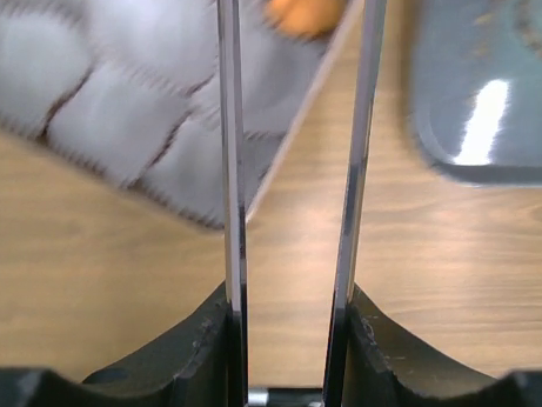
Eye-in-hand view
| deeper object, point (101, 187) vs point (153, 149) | point (101, 187) |
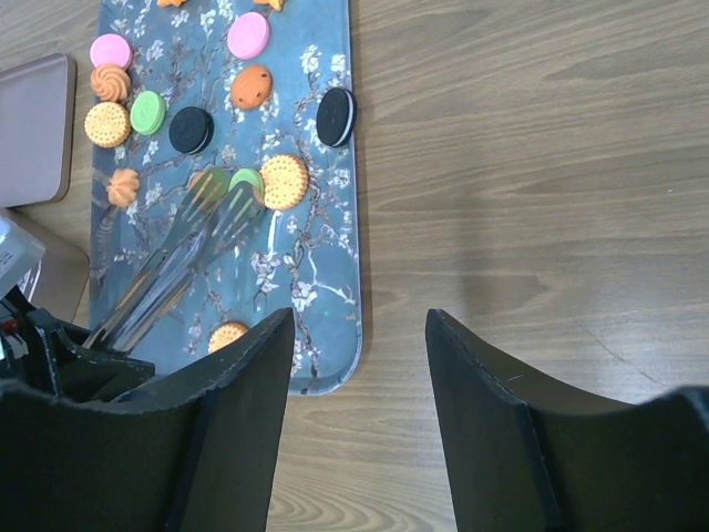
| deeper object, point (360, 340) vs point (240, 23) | point (240, 23) |
